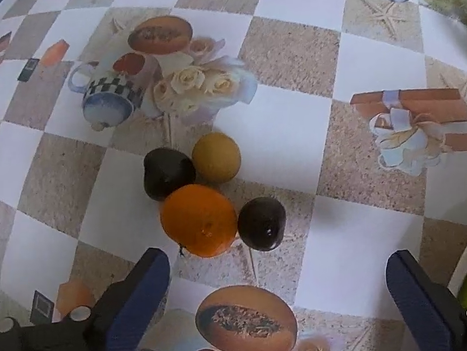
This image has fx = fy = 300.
[request] Is the width of the orange located at (197, 216) above 20 millimetres? Write 1 for yes and 0 for no.
[reply] 1
[request] Measure the width of the tan round fruit located at (216, 155) from the image. Give it in millimeters. Tell me briefly.
[reply] Close to 26 millimetres.
[request] Can you tell how far the orange located at (197, 216) is from the camera in millimeters? Tell me briefly.
[reply] 128 millimetres.
